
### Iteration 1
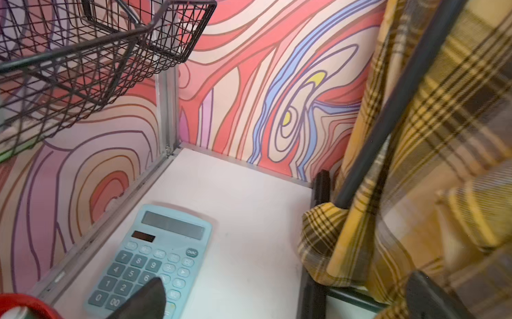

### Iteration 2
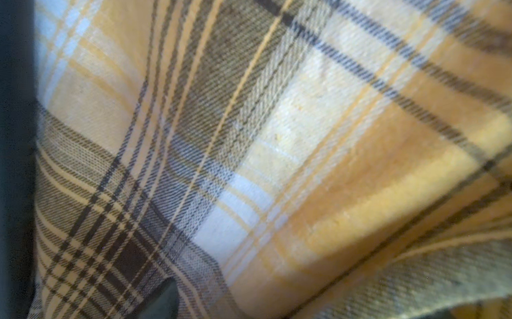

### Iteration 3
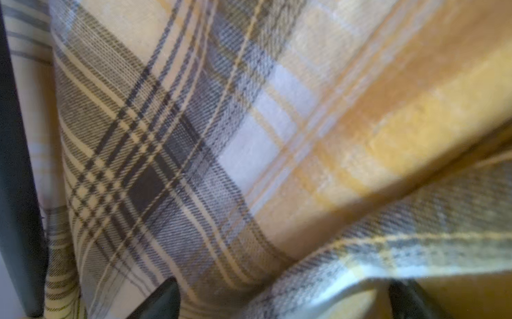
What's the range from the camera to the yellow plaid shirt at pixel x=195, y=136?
9.8 centimetres
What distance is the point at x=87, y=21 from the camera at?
10.3 centimetres
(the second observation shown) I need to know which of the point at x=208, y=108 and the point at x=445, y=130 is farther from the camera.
the point at x=208, y=108
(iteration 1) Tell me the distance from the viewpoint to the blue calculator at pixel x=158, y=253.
35.4 centimetres
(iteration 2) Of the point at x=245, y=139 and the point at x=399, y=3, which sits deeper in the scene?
the point at x=245, y=139
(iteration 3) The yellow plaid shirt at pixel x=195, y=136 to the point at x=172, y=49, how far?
3.3 centimetres
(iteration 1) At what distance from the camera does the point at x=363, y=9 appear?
38.6 centimetres
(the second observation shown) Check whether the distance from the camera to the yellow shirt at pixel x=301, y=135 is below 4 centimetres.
no
